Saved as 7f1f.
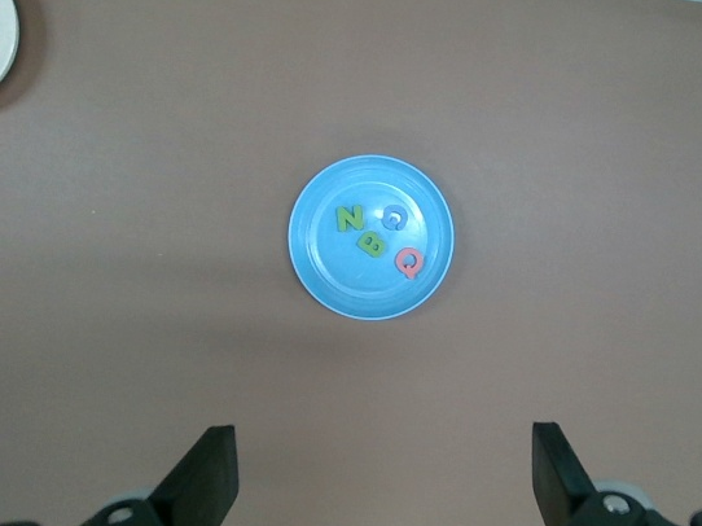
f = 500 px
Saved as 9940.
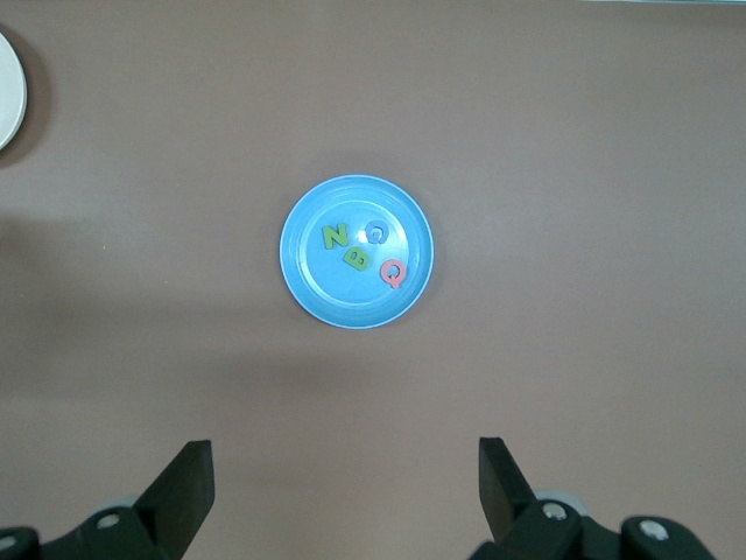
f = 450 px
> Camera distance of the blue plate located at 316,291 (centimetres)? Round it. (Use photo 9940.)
60
